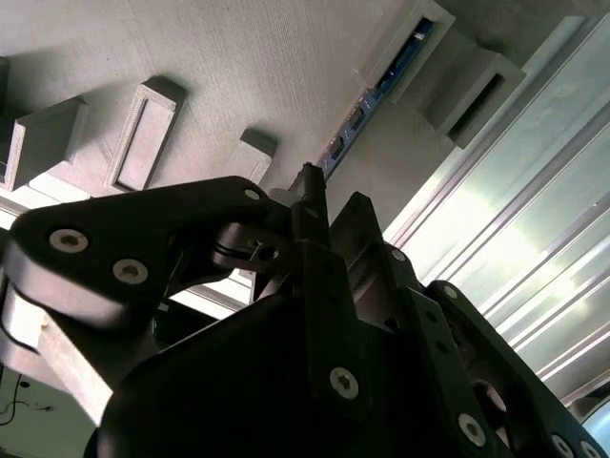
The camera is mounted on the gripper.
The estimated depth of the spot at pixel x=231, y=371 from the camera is 7 cm.
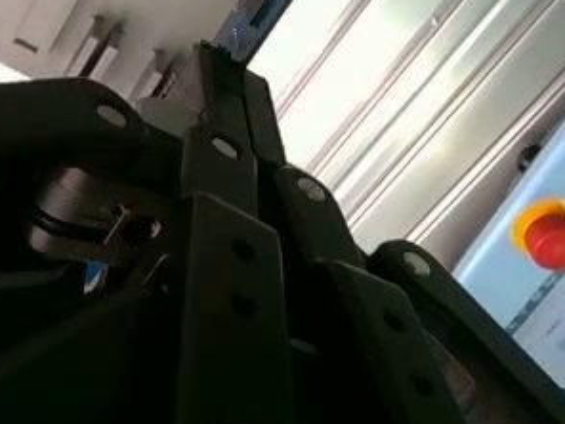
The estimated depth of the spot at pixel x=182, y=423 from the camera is 7 cm.
